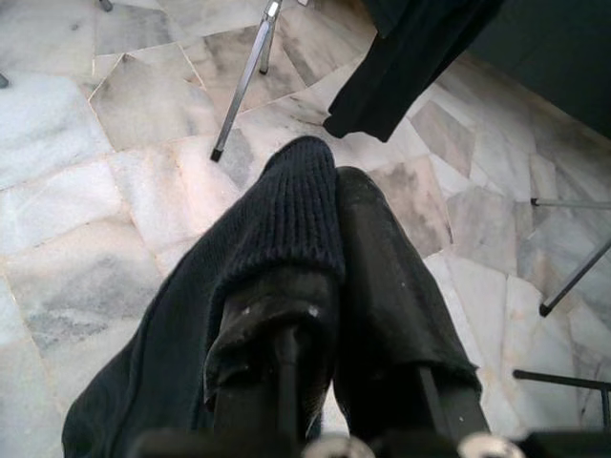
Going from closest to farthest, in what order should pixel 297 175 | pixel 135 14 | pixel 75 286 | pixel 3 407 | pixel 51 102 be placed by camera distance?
pixel 297 175 → pixel 3 407 → pixel 75 286 → pixel 51 102 → pixel 135 14

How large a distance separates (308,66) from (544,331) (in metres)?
1.054

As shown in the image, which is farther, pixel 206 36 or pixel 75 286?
pixel 206 36

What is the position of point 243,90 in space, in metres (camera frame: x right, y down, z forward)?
(-0.138, -0.298, 0.859)

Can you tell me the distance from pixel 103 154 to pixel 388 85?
25.21 inches

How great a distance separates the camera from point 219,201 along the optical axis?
90.2 cm

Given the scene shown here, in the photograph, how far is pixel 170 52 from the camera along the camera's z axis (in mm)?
1057

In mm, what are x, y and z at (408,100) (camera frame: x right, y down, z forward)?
(228, -275, 862)

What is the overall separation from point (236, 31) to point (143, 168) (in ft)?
1.919

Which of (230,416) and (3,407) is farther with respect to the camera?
(3,407)

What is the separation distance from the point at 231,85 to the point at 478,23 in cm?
65.1

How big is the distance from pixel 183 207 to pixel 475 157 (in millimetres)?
995

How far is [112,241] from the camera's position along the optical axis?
30.61 inches

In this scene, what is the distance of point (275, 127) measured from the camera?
1068 mm

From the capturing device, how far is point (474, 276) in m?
1.077

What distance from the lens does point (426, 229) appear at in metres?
1.092

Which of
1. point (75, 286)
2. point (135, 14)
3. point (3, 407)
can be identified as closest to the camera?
point (3, 407)

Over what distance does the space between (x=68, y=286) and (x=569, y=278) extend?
48.43 inches

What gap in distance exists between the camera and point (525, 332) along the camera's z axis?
3.442 ft

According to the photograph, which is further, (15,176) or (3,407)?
(15,176)

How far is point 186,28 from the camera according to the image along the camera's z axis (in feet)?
3.681

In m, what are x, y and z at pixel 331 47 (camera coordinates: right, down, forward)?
(0.088, -0.606, 1.324)

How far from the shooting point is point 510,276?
112.6cm
